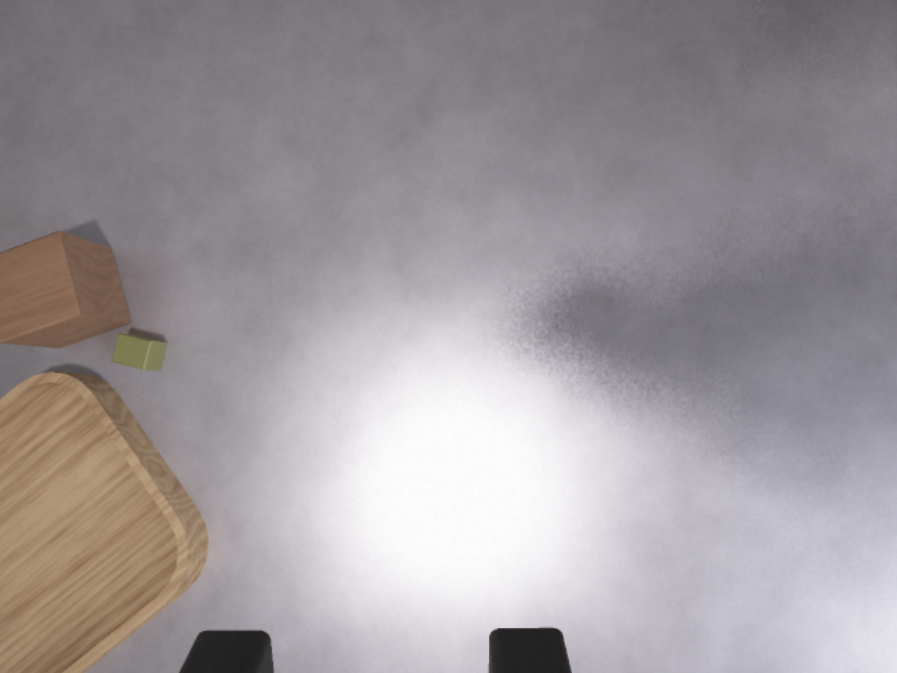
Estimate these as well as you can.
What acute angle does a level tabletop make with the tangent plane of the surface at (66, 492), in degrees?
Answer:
0
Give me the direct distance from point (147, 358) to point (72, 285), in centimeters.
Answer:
6
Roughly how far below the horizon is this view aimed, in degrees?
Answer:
81
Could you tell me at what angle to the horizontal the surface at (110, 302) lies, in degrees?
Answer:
90
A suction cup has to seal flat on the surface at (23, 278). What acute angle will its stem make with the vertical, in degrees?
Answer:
0
